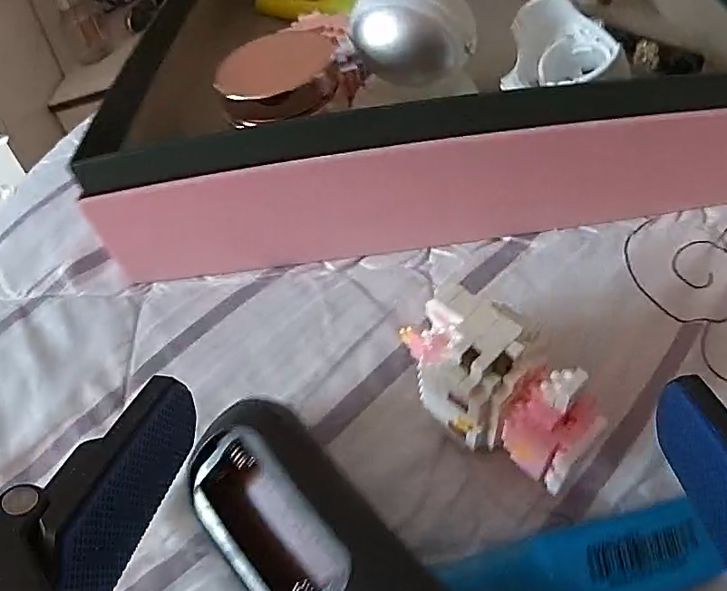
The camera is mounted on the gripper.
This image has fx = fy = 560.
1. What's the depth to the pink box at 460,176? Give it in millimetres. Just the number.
167
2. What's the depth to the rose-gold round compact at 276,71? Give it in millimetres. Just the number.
194
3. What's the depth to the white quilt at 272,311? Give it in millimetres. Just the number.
189
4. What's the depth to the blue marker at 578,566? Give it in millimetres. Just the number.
114
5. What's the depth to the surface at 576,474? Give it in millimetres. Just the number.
137
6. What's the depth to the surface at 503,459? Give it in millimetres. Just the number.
145
